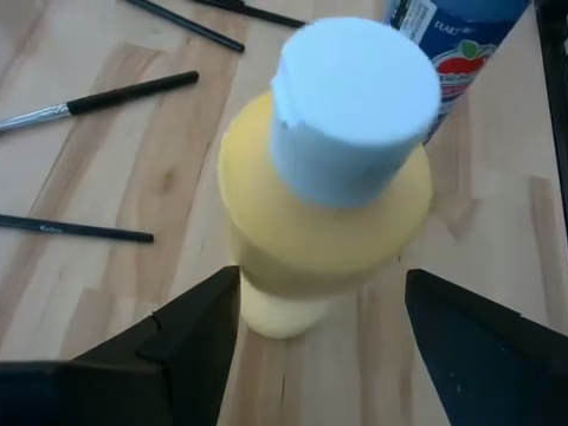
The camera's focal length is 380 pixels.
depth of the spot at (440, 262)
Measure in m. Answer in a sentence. The depth is 0.198 metres.
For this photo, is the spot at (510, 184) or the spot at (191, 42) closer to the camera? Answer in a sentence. The spot at (510, 184) is closest.
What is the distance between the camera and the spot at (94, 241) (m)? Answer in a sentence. I'd say 0.201 metres.
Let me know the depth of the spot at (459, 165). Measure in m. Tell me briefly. About 0.222 metres.
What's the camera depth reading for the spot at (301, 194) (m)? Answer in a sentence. I'd estimate 0.071 metres.
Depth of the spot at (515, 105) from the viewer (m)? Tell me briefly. Roughly 0.239 metres.
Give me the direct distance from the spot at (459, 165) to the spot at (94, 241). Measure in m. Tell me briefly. About 0.207 metres.
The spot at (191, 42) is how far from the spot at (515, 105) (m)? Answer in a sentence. That's roughly 0.215 metres.
